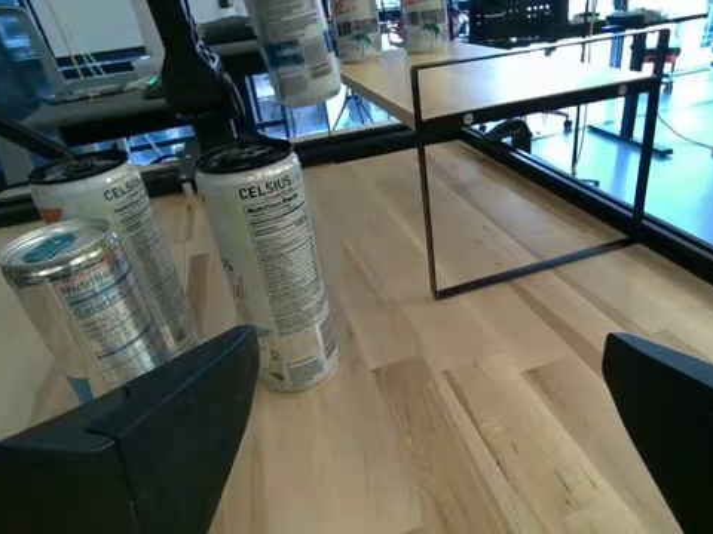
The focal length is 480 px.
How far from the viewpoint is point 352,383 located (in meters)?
0.326

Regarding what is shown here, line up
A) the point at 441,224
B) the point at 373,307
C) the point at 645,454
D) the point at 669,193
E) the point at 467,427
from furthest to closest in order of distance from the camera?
the point at 669,193 > the point at 441,224 > the point at 373,307 > the point at 467,427 > the point at 645,454

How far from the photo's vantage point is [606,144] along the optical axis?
3.143m

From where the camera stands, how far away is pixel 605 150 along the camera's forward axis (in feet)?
9.967

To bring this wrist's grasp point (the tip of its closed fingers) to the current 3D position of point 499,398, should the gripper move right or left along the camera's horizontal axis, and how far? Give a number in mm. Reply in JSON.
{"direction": "right", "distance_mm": 70}

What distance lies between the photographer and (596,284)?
14.93 inches

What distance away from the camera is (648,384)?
89mm

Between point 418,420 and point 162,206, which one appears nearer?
point 418,420

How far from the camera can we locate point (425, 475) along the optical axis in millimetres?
256

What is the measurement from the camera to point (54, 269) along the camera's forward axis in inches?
9.24

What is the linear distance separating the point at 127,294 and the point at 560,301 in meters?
0.300

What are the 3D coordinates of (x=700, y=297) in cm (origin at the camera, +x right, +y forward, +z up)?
(26.1, 34.3, -2.3)

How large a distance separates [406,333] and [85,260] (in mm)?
214

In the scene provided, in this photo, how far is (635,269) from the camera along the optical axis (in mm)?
389

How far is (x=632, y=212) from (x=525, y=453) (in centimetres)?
29.1

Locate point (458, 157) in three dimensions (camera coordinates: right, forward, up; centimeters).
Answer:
(14.7, 68.3, 15.6)

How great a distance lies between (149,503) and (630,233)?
1.527 ft

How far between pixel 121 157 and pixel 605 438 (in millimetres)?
323

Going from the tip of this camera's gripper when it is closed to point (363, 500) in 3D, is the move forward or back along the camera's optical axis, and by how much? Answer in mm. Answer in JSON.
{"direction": "forward", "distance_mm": 142}

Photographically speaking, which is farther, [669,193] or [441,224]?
[669,193]

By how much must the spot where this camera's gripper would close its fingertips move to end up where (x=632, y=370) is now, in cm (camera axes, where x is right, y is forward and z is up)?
(3.7, -1.3, -0.2)

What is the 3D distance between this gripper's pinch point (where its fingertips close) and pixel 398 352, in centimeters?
24.1

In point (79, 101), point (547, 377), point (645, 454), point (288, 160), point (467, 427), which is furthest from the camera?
point (79, 101)

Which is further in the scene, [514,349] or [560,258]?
[560,258]

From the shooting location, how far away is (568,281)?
389 millimetres

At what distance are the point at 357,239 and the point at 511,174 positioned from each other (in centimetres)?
23.7

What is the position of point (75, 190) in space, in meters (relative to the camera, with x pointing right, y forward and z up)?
(-0.153, 0.275, 0.042)
